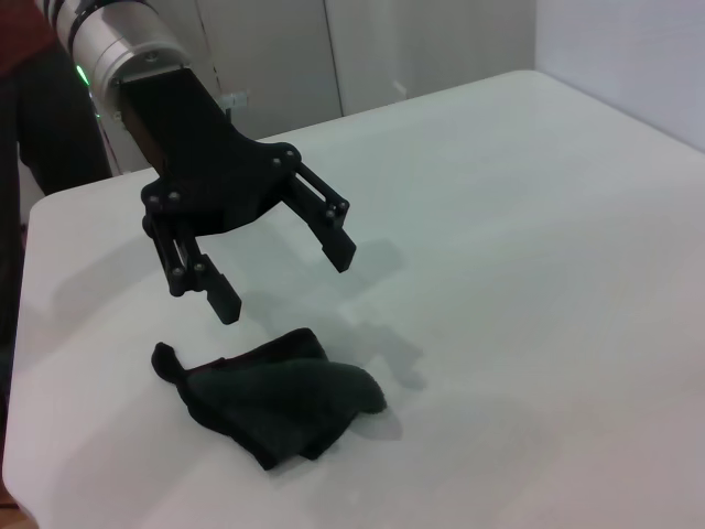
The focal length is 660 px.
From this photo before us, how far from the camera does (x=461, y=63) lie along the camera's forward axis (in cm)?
140.6

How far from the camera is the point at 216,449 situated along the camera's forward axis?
39.0cm

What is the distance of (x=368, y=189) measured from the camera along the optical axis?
0.618 meters

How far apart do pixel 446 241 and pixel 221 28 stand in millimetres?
1612

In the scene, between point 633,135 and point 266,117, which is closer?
point 633,135

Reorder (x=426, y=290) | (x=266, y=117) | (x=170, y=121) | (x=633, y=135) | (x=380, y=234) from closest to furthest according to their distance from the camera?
(x=170, y=121) → (x=426, y=290) → (x=380, y=234) → (x=633, y=135) → (x=266, y=117)

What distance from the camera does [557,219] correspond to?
541 millimetres

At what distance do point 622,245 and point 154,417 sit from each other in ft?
1.158

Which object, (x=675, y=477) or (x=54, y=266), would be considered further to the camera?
(x=54, y=266)

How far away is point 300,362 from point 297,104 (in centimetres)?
183.6

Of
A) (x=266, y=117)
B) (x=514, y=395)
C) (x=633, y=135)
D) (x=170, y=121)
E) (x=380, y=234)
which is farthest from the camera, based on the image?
(x=266, y=117)

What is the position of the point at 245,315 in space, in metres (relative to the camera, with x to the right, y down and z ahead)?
(-0.084, 0.036, 0.487)

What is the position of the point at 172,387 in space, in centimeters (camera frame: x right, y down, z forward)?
(-12.2, 7.8, 43.5)

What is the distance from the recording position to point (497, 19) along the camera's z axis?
4.047 ft

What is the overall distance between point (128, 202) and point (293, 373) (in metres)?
0.347

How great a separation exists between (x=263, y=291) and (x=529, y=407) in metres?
0.218

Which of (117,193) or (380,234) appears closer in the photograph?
(380,234)

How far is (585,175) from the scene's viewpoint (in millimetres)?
591

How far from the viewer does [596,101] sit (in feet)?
2.306

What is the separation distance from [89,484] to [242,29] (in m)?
1.771

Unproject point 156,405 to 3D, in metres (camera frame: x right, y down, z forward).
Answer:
(-0.128, 0.087, 0.423)

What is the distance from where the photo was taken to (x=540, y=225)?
0.538 metres

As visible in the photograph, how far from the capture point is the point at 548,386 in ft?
1.313
